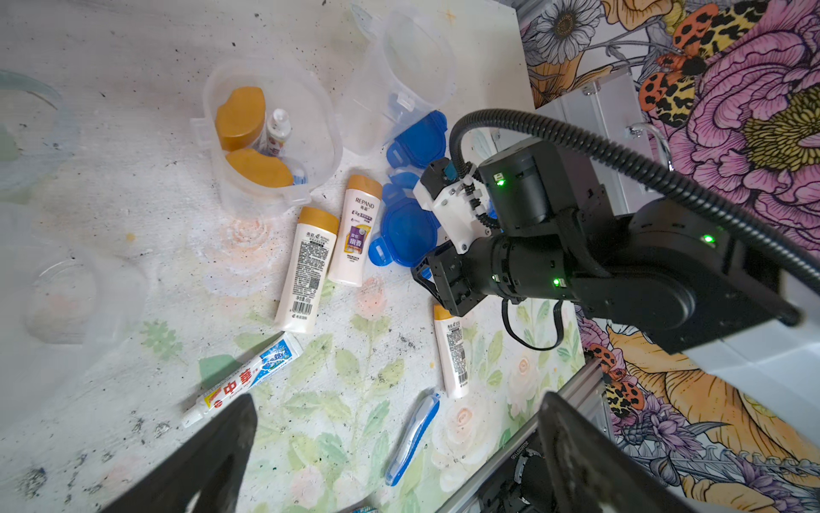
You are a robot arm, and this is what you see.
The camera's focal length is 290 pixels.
Q: At what distance from the camera does the toothpaste tube at (283, 351) appear, in millimeters? Just the number.
A: 284
Q: Seen from my wrist camera, is the blue lid at (420, 145) above or below my line, and how far, in millimeters?
A: 27 up
Q: Say how far the tool tip is from the white bottle at (363, 196). Give it in millimeters. Just the number.
A: 264
Q: left shift needed to align gripper with the blue lid at (420, 145)? Yes or no?
A: No
Q: How much more forward travel do the fingers need to be level with the blue lid at (420, 145), in millimeters? Just the number.
A: 362
Q: How far do I need to slide sideways to line up with the toothpaste tube at (283, 351), in millimeters?
A: 116 left
